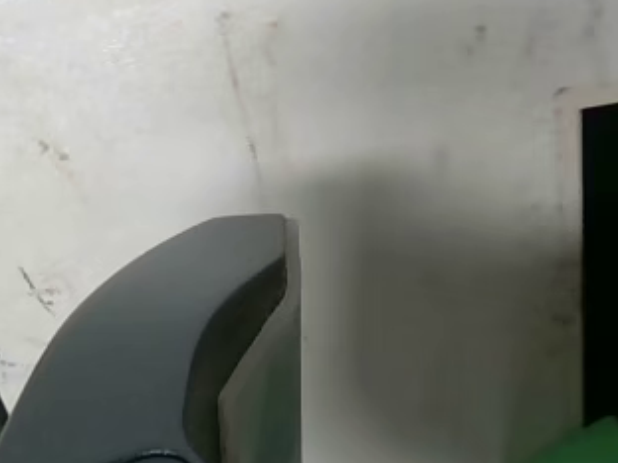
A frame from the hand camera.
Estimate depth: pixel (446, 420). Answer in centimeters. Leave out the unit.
22.2
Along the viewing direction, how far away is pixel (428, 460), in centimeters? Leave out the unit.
22.8
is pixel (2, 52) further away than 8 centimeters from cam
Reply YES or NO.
YES.
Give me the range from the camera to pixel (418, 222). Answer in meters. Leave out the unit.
0.198
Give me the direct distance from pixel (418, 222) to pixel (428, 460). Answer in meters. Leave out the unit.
0.077
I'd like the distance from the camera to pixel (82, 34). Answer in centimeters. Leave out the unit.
18.0
